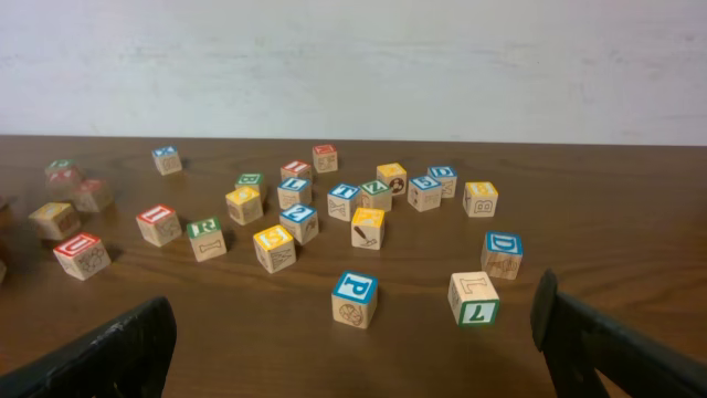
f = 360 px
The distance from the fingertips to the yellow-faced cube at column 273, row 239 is 26.2 cm.
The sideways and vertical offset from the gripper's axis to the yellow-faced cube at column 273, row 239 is 7.5 cm left and 10.9 cm down.
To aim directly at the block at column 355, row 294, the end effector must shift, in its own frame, down.
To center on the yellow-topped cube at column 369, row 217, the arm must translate right.
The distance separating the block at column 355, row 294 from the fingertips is 19.4 cm.
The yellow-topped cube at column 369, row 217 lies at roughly 37.1 cm from the camera.
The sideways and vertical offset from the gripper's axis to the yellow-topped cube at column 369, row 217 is 1.8 cm right and 10.1 cm down.
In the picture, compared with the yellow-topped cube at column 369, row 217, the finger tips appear lower.
